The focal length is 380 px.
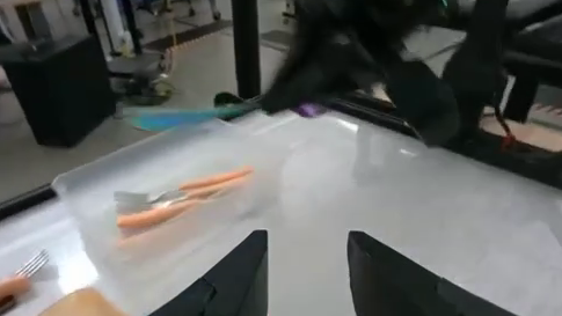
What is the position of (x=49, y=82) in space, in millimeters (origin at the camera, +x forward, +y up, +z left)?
(2207, 443, 1371)

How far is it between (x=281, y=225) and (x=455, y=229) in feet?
0.72

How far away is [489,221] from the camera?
18.75 inches

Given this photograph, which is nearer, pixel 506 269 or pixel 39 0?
pixel 506 269

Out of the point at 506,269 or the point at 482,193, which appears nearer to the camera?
the point at 506,269

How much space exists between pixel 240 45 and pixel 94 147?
3.951 ft

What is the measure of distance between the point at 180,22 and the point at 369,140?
468.0cm

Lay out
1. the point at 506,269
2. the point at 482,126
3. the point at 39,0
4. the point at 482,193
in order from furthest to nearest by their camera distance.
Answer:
the point at 39,0 → the point at 482,126 → the point at 482,193 → the point at 506,269

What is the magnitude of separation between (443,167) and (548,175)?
0.14 metres

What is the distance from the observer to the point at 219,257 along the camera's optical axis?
436 millimetres

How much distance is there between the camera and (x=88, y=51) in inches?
100.87

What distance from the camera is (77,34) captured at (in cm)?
261.6

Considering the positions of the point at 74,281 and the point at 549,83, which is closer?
the point at 74,281

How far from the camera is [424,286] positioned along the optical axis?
0.227ft

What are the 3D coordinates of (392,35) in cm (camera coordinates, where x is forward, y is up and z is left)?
(24.0, 7.6, -6.9)

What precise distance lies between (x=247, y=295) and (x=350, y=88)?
0.22 metres

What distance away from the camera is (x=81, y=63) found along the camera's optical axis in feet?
8.15

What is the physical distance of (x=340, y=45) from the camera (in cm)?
24.1

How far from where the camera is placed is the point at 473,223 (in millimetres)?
473

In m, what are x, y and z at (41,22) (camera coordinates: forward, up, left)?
(2.592, 0.931, 1.654)

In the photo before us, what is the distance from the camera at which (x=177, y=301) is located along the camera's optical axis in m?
0.06

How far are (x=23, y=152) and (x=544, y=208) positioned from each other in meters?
2.79

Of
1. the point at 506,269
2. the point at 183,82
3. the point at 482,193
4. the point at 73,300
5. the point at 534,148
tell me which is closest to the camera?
the point at 73,300
